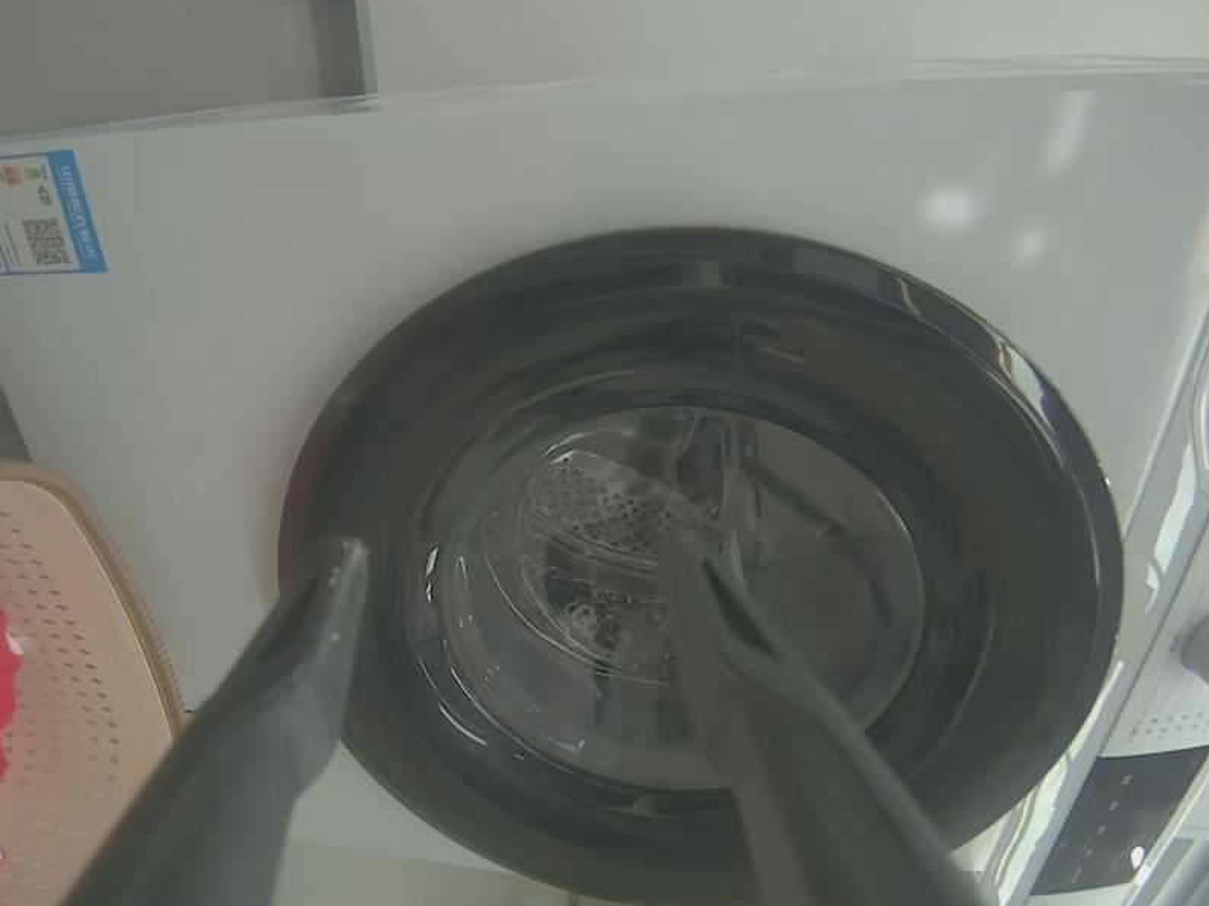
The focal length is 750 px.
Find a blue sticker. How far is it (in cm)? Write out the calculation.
Location: (12, 200)
Edge pixels: (9, 155), (20, 273)
Size in the image = √((20 − 9)² + (273 − 155)²) = 119 px
True size ≈ 6.9 cm
Depth = focal length × true size / size in the image = 750 × 6.9 / 119 = 43.5 cm
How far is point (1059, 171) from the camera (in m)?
0.327
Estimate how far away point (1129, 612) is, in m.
0.436
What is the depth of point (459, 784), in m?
0.533
